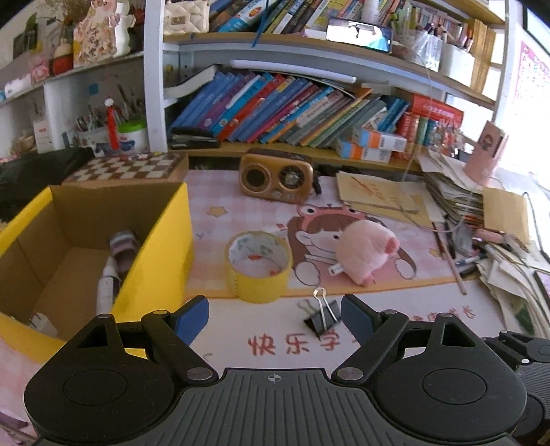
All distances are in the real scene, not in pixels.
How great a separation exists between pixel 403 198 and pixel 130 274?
1.841ft

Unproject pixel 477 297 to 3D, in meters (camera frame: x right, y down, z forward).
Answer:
(0.336, 0.101, 0.321)

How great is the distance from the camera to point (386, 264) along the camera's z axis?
376mm

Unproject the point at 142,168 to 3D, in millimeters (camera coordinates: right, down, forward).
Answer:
(-280, -143, 474)

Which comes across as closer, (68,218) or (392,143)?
(68,218)

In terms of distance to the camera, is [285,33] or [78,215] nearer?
[78,215]

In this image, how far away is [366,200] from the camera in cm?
51.4

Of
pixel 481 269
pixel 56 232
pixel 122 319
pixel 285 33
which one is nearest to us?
pixel 122 319

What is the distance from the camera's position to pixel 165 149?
0.564 meters

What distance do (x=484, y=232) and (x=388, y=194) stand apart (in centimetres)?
24.6

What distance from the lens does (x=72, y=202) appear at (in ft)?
0.928

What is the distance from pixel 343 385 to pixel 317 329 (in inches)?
8.82

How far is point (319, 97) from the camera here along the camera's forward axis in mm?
576

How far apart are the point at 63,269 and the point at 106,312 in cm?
17.1

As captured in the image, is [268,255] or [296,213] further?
[296,213]

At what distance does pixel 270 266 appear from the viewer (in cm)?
35.4

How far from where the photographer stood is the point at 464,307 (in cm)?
30.7

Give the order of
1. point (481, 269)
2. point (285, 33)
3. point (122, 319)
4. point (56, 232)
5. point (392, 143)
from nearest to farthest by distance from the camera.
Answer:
point (122, 319) < point (56, 232) < point (481, 269) < point (285, 33) < point (392, 143)

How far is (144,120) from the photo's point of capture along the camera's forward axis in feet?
2.029

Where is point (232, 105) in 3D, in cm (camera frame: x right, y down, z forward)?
(-11.1, -33.1, 58.1)

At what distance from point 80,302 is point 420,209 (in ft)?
2.169

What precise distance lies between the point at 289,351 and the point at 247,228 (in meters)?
0.222

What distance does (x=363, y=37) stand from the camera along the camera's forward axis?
0.429 metres
